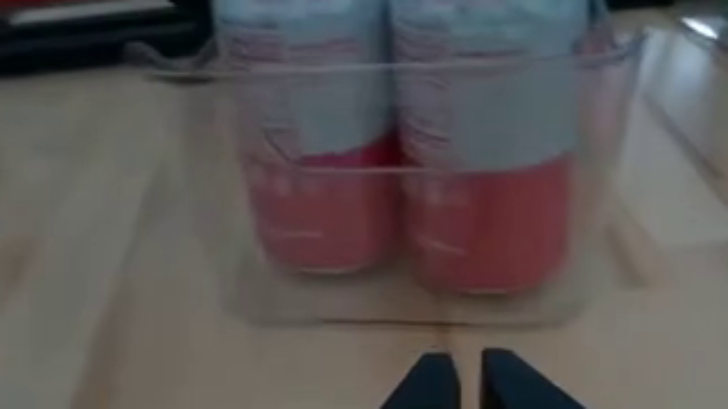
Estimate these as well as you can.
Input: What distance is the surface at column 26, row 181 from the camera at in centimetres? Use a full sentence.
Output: In camera coordinates, the surface at column 26, row 181 has a depth of 42.2cm.
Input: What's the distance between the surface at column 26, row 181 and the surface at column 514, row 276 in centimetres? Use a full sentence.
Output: From the surface at column 26, row 181 to the surface at column 514, row 276 it is 29.4cm.
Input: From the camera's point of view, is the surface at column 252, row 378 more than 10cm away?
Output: Yes
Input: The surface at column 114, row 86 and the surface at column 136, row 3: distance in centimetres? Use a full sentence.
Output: The Euclidean distance from the surface at column 114, row 86 to the surface at column 136, row 3 measures 9.4cm.
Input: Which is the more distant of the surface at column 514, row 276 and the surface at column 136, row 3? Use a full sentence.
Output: Seen from the camera, of the surface at column 514, row 276 and the surface at column 136, row 3 the further one is the surface at column 136, row 3.
